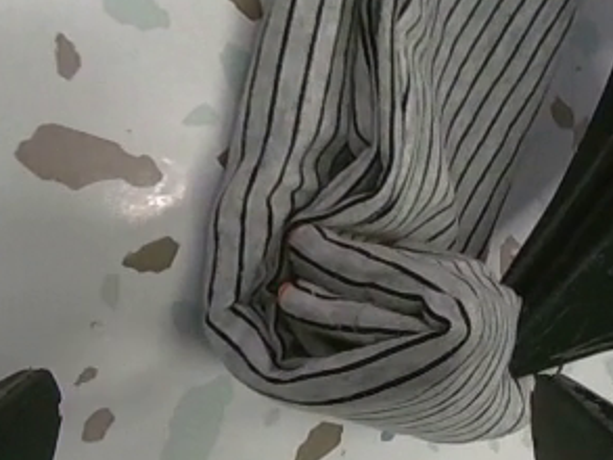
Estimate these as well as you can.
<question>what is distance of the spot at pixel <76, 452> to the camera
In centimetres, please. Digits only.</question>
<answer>18.0</answer>
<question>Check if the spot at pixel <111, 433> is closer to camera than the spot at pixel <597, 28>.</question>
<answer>yes</answer>
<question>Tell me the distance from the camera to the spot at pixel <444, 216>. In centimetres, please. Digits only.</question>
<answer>20.9</answer>
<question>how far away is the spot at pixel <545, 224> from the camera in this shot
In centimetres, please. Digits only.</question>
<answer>20.8</answer>
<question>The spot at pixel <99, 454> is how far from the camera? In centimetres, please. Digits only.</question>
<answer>18.4</answer>
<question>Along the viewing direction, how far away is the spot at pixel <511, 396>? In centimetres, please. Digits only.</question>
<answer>20.6</answer>
